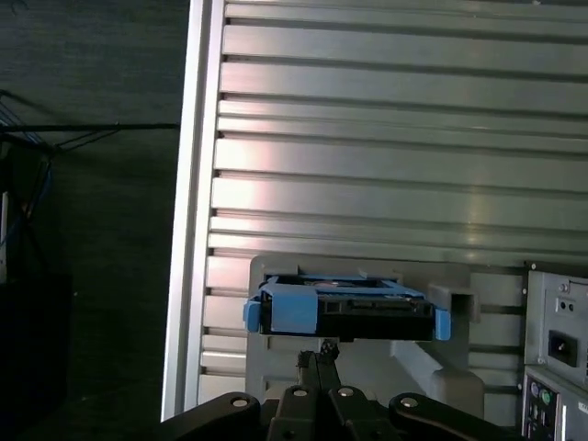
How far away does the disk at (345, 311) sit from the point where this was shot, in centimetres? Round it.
21 cm.
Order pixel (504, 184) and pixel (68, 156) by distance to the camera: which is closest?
That would be pixel (504, 184).
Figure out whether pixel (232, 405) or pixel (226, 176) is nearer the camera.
The closer one is pixel (232, 405).
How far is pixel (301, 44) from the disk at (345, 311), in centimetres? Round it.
29 cm or so.
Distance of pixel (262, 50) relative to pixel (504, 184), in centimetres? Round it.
It comes to 28 cm.
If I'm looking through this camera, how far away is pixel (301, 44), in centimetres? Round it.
Looks like 37 cm.
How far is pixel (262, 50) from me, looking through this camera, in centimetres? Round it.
37 cm, roughly.
